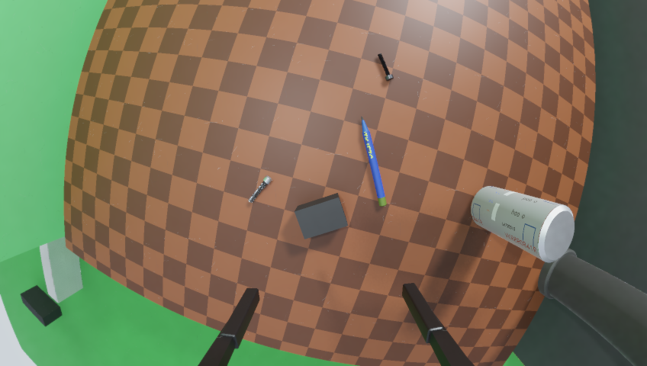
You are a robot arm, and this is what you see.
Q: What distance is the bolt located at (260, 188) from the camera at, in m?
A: 0.287 m
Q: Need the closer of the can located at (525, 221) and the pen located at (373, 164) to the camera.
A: the can
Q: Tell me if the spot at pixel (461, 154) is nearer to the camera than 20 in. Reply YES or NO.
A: YES
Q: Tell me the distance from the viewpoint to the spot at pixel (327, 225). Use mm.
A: 268 mm
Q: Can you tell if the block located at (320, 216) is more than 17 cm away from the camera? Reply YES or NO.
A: YES
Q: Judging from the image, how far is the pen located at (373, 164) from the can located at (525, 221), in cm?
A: 16.8 cm
